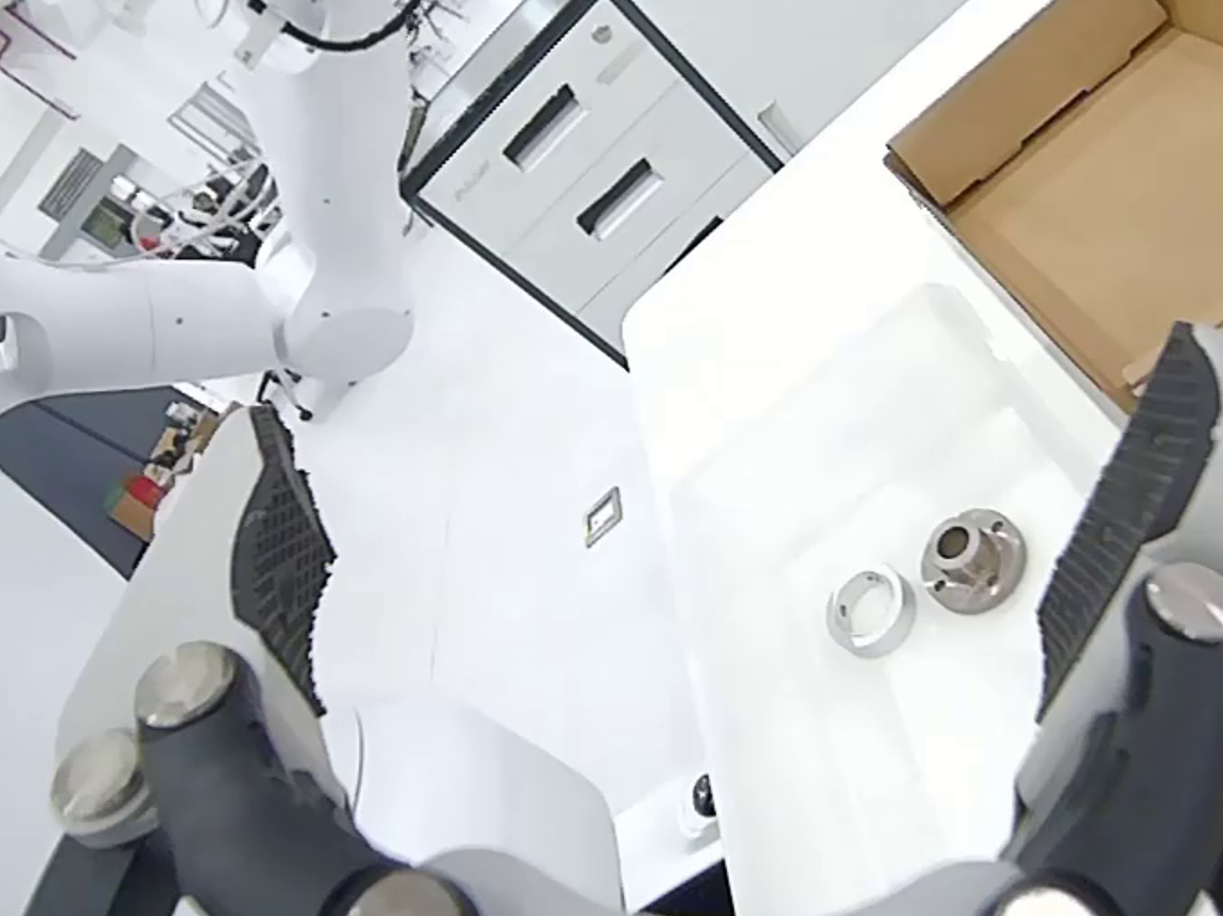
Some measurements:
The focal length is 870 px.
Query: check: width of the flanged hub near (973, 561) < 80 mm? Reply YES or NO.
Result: YES
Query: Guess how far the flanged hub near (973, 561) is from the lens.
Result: 0.422 m
